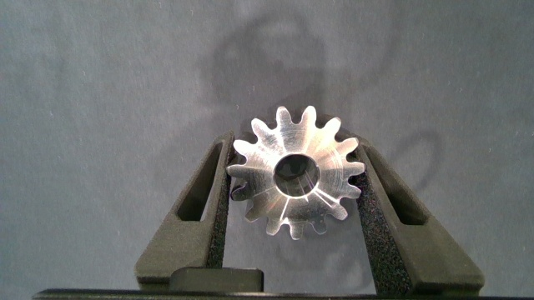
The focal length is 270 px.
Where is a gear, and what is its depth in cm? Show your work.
Pixel: (292, 191)
Edge pixels: (281, 106), (307, 222)
Apparent size = √((307 − 281)² + (222 − 106)²) = 119 px
True size ≈ 4.4 cm
Distance from the camera = focal length × true size / apparent size = 270 × 4.4 / 119 = 10.0 cm
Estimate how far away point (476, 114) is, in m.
0.14
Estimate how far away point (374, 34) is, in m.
0.13
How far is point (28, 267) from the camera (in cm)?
15.8
